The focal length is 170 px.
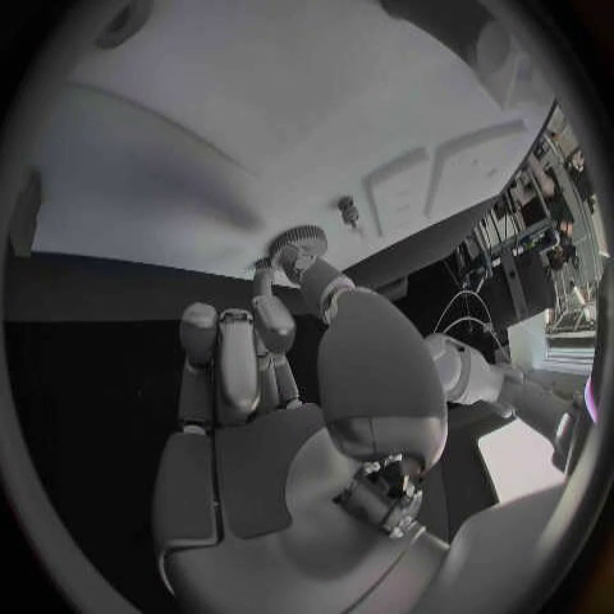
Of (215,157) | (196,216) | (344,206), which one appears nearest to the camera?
(215,157)

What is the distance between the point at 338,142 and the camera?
0.261 ft

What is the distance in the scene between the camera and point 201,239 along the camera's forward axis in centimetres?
12.0

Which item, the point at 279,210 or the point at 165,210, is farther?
the point at 279,210

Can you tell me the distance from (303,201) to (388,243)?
0.603ft

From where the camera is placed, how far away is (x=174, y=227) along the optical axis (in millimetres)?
96

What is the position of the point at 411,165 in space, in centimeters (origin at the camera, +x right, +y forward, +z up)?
(8.0, 9.5, 8.2)

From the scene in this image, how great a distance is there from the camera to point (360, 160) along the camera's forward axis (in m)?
0.10

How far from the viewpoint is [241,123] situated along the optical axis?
51 mm

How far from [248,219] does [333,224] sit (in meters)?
0.08

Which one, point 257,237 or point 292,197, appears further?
point 257,237

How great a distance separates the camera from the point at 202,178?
0.07 m

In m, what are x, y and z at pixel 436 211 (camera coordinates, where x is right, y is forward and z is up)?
(0.180, 0.176, 0.101)

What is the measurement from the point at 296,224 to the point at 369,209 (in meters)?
0.07

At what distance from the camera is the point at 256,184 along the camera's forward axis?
0.09m

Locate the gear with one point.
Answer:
(297,241)

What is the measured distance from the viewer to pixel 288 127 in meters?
0.06
